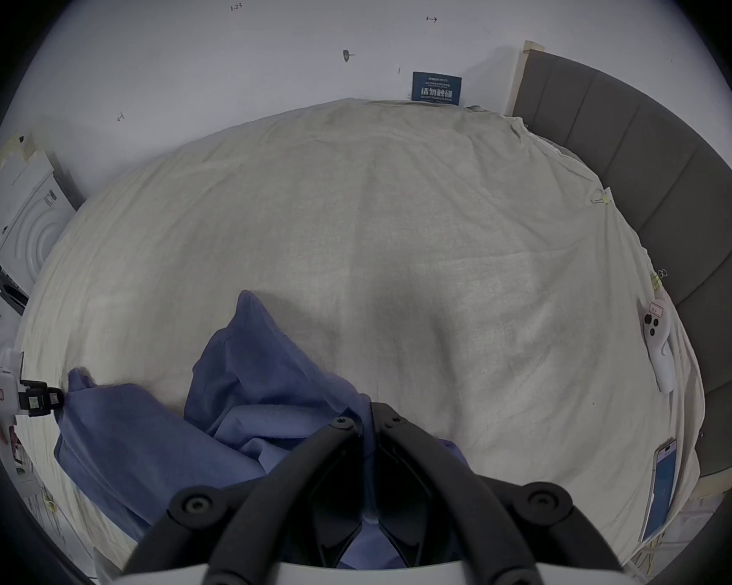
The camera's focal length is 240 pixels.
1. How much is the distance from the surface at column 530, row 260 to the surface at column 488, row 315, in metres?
Estimated: 0.10 m.
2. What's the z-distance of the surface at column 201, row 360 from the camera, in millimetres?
It's roughly 176 mm from the lens.
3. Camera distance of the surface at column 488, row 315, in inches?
I'd say 8 in.
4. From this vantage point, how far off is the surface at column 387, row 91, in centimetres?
Approximately 63 cm.
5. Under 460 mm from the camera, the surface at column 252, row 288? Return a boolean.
True
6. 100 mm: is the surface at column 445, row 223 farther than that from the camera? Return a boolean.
True
